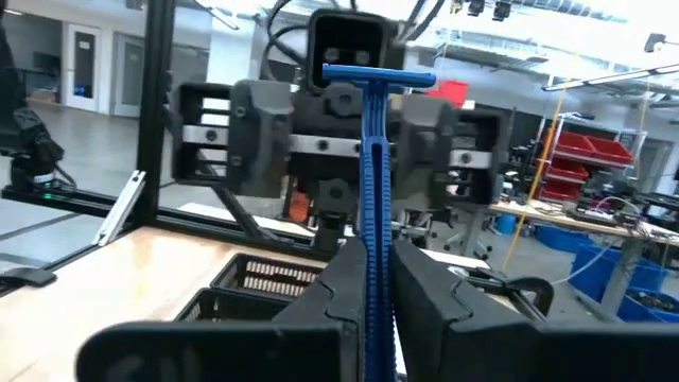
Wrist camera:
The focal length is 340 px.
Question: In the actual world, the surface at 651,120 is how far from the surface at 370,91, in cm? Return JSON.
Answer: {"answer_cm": 618}

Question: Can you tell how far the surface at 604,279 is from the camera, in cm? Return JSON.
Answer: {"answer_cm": 272}

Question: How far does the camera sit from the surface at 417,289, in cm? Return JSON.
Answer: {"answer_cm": 7}

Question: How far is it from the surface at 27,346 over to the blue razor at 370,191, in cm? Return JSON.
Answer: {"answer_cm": 42}

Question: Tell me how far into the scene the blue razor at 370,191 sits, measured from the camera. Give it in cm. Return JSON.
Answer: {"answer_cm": 11}

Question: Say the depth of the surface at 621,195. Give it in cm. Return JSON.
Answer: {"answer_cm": 278}

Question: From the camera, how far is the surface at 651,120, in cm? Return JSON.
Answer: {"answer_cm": 456}

